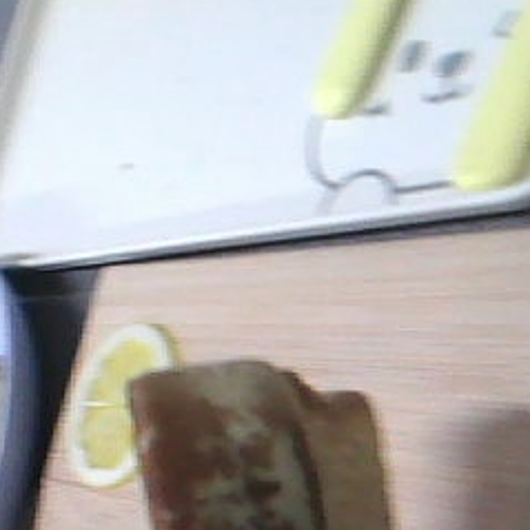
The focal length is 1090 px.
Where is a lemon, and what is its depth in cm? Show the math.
Position in the image: (136, 351)
Edge pixels: (84, 483), (145, 323)
Span in the image = √((145 - 84)² + (483 - 323)²) = 171 px
True span ≈ 5.8 cm
Depth = focal length × true span / span in the image = 1090 × 5.8 / 171 = 37.0 cm
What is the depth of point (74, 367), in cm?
42.3
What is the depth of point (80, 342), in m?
0.427
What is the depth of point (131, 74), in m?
0.480
